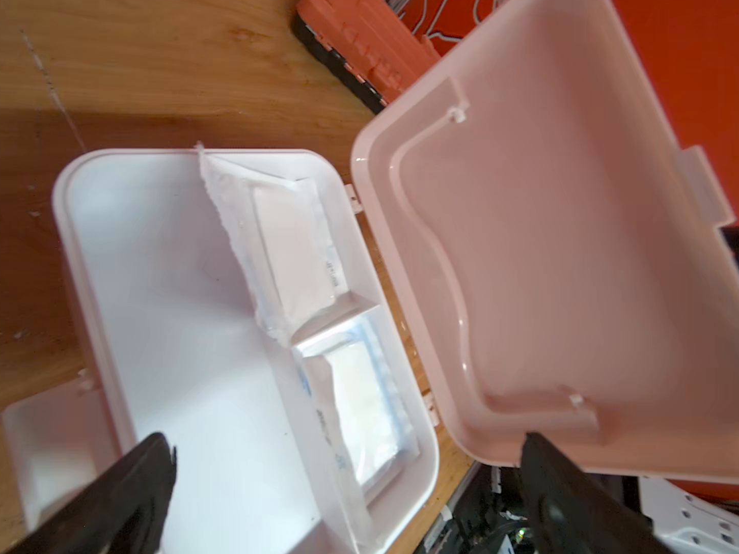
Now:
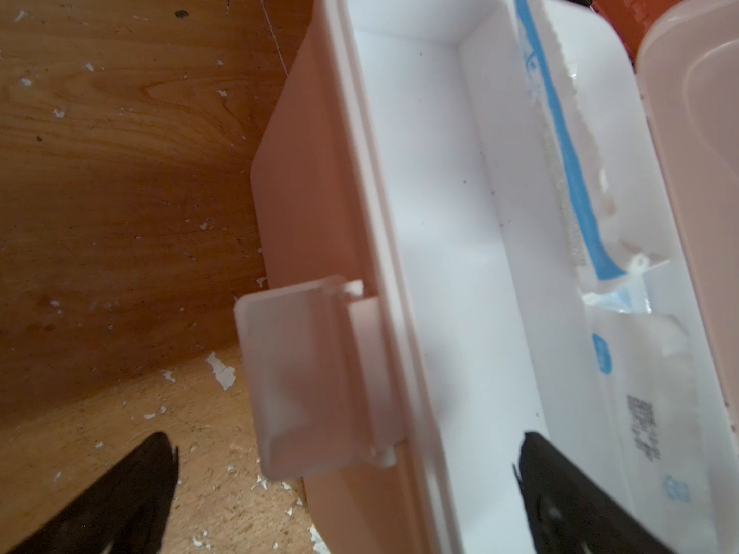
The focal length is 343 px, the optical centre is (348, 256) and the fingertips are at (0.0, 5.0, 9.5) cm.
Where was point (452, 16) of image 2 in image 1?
[185, 173]
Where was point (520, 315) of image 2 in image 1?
[268, 365]
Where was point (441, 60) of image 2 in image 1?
[191, 196]
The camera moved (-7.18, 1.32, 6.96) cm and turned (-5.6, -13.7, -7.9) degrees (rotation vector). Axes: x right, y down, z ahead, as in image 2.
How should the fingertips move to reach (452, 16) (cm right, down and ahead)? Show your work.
Match in image 1: (185, 173)
Lens distortion: small
Corrected for the turn = (185, 173) rotated by (5.6, 13.7, 7.9) degrees = (288, 129)
Disparity in x = 288 - 452 = -164 px
Pixels from centre = 288 - 348 = -60 px
Depth = (focal length * move right - pixels from centre * move ahead) / disparity = (343 * (-7.18) - (-60) * 6.96) / (-164) = (-2462.74 - (-417.6)) / (-164) = -2045.14 / (-164) = 12.5 cm
Right of the camera ≈ 3.7 cm
Down from the camera ≈ -8.2 cm
From the fingertips = (right, down, depth) - fingertips = (3.7, -8.2, 12.5) - (0.0, 5.0, 9.5) = (3.7, -13.2, 3.0) cm
Would the fingertips close on that exact spot? no
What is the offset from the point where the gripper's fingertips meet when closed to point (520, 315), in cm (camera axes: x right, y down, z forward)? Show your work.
Match in image 1: (268, 365)
Lens distortion: small
Corrected for the turn = (268, 365) rotated by (5.6, 13.7, 7.9) degrees = (341, 321)
Disparity in x = 341 - 520 = -179 px
Pixels from centre = 341 - 348 = -7 px
Depth = (focal length * move right - pixels from centre * move ahead) / disparity = (343 * (-7.18) - (-7) * 6.96) / (-179) = (-2462.74 - (-48.72)) / (-179) = -2414.02 / (-179) = 13.5 cm
Right of the camera = (x - centre x) * depth / focal length = (520 - 348) * 13.5 / 343 = 6.8 cm
Down from the camera = (y - centre y) * depth / focal length = (315 - 256) * 13.5 / 343 = 2.3 cm
From the fingertips = (right, down, depth) - fingertips = (6.8, 2.3, 13.5) - (0.0, 5.0, 9.5) = (6.8, -2.7, 4.0) cm
Would the fingertips close on that exact spot? no
